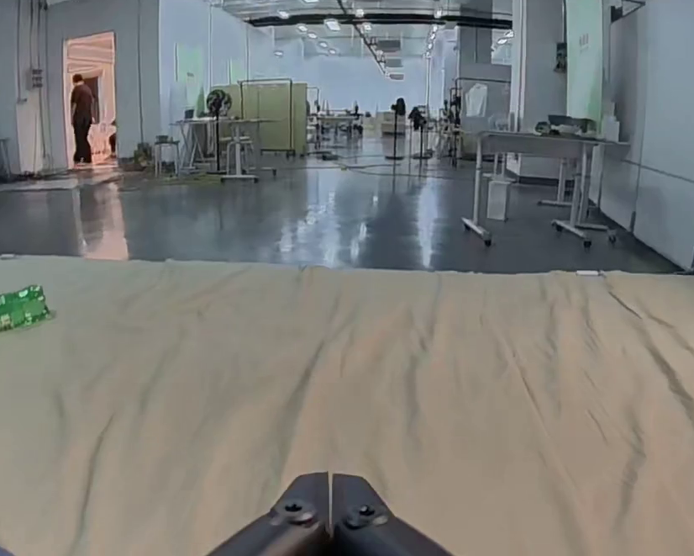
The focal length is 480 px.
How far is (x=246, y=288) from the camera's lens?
0.847 m

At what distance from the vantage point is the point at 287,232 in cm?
338.0

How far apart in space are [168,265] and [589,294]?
2.803ft

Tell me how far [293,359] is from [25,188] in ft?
21.489

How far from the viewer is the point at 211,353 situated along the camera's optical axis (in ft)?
2.005

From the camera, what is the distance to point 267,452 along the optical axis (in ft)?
1.405

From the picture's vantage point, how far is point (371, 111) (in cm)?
684.9

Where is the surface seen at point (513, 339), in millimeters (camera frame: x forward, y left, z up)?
(662, -242, -89)

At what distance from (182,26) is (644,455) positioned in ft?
25.269

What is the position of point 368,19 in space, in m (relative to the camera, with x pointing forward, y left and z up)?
(6.430, -0.336, 3.825)

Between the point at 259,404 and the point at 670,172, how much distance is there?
308.8 cm

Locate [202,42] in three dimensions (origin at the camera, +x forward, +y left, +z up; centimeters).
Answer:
(678.4, 228.9, 374.8)

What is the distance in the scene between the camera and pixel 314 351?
24.64 inches

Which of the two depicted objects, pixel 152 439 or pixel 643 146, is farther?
pixel 643 146

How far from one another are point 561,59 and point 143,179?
540.8 centimetres

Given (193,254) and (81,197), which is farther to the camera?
(81,197)

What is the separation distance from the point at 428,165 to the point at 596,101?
3152mm

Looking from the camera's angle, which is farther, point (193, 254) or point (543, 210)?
point (543, 210)

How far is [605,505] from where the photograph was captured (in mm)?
350

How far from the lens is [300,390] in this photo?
1.754ft

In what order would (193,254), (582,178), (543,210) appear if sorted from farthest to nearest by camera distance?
(543,210), (582,178), (193,254)

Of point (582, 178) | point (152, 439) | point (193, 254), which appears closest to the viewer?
point (152, 439)

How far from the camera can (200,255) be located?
289.0 cm
